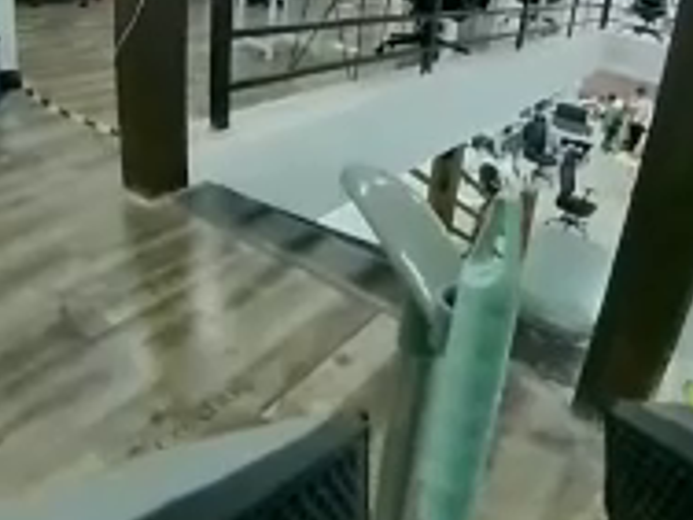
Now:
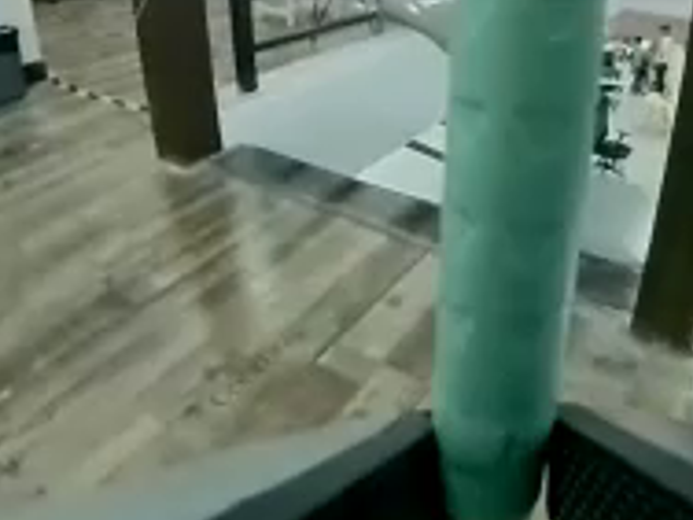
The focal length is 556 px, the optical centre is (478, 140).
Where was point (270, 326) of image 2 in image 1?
[220, 374]
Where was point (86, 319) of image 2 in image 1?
[38, 348]
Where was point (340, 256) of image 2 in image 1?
[295, 308]
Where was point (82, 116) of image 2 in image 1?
[53, 132]
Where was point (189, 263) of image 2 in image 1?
[145, 300]
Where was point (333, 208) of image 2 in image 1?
[292, 258]
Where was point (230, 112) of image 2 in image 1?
[199, 147]
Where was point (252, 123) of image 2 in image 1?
[220, 161]
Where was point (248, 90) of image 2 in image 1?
[220, 127]
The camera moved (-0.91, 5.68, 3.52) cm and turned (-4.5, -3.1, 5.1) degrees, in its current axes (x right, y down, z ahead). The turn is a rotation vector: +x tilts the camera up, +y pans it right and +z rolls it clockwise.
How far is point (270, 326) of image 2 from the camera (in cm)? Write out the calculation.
In image 1: (220, 374)
Lens distortion: too large to triangulate
Estimated depth ~ 98.0 cm
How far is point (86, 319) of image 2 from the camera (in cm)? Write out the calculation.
In image 1: (38, 348)
Lens distortion: too large to triangulate
Estimated depth ~ 93.8 cm
